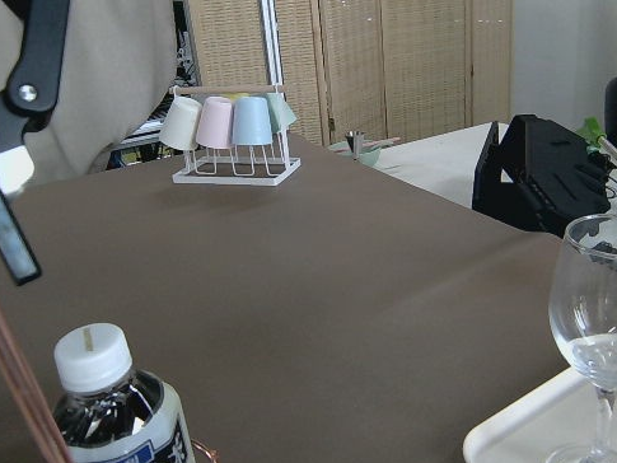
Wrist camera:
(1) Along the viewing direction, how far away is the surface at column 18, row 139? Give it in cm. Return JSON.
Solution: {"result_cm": 17.4}
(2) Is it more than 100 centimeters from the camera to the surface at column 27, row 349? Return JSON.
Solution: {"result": false}
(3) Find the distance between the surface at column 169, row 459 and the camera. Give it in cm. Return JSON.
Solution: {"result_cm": 28.0}
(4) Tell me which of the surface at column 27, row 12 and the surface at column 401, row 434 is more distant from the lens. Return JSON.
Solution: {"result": "surface at column 401, row 434"}
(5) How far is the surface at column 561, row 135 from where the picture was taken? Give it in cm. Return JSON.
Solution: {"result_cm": 99.7}
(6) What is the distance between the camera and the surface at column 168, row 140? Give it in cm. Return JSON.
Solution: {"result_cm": 112.0}
